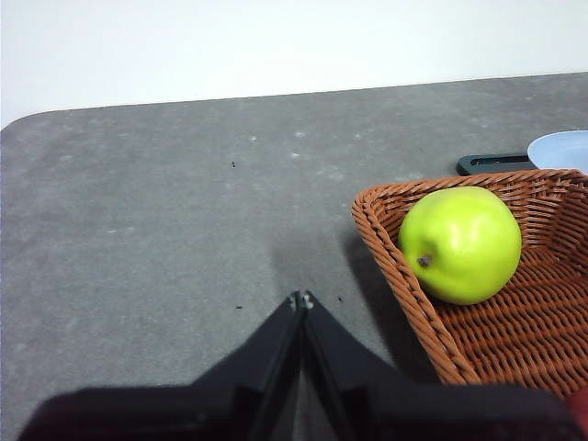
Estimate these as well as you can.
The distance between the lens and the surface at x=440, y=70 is 75.3 cm.
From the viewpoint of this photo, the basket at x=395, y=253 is 23.9 cm away.
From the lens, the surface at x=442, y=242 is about 24.1 cm away.
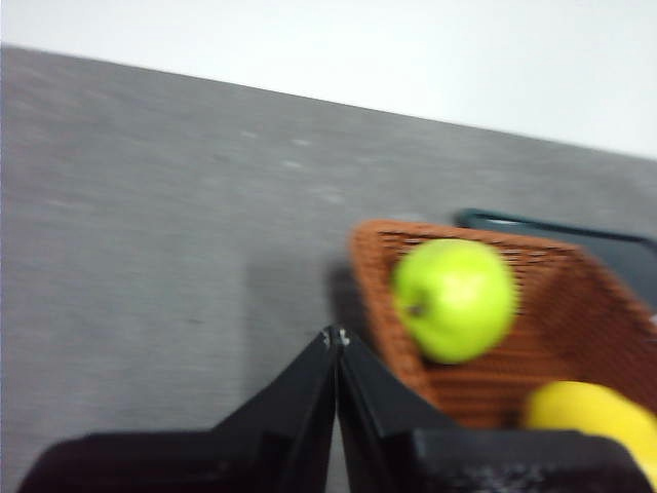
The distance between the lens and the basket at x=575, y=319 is 33.3 cm.
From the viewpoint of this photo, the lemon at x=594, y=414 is 21.5 cm away.
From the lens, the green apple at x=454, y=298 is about 25.0 cm away.
